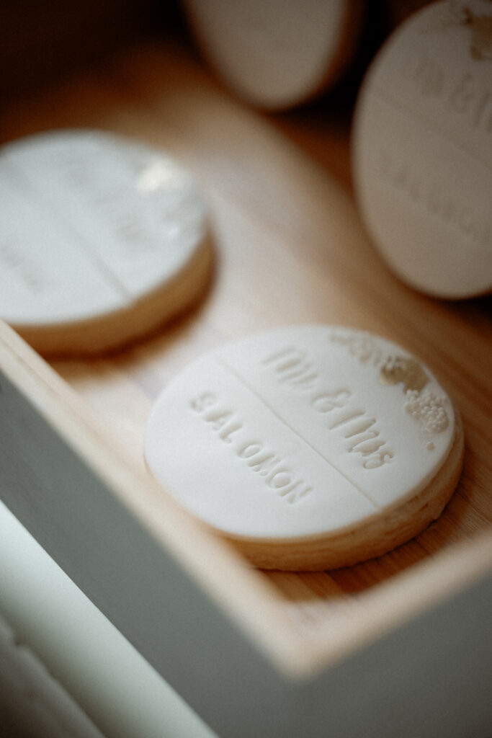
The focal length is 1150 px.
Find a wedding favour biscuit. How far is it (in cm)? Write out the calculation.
Position in the image: (308, 445)
Edge pixels: (147, 436), (461, 454)
Apparent size = √((461 - 147)² + (454 - 436)²) = 315 px
True size ≈ 6.4 cm
Distance from the camera = focal length × true size / apparent size = 1150 × 6.4 / 315 = 23.4 cm
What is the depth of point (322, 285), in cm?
28.6
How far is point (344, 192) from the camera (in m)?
0.31
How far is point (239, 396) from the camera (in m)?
0.24
